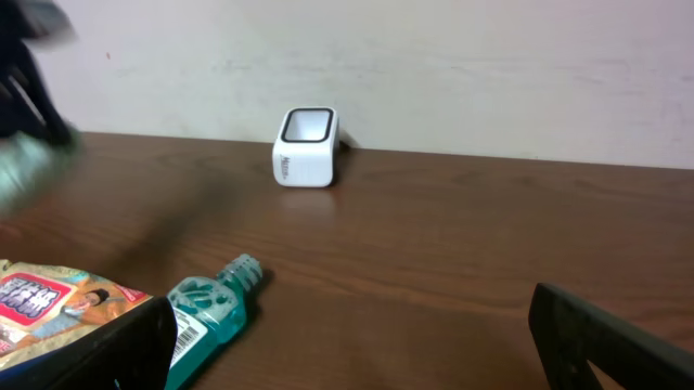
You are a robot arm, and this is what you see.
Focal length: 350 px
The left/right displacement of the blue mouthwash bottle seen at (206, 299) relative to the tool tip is 112 millimeters to the left.
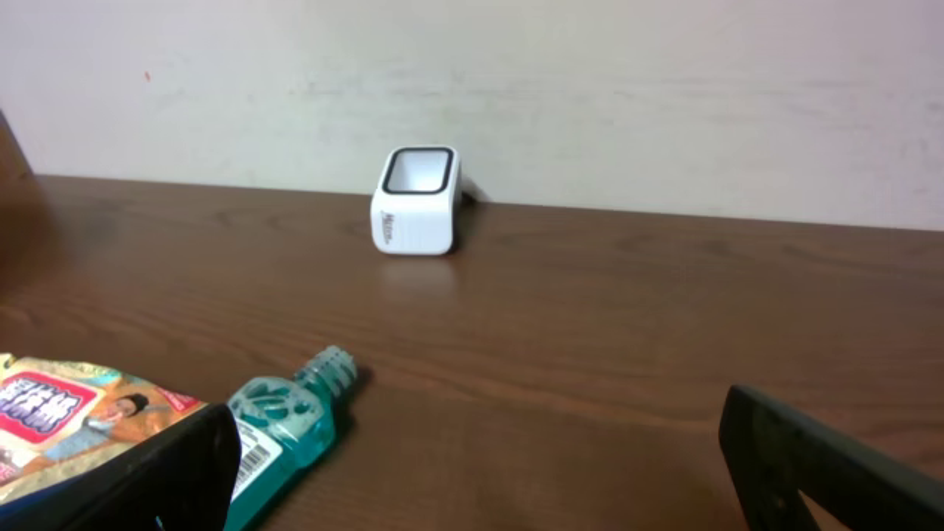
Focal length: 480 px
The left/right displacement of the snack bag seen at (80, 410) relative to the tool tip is 242 millimeters to the left.
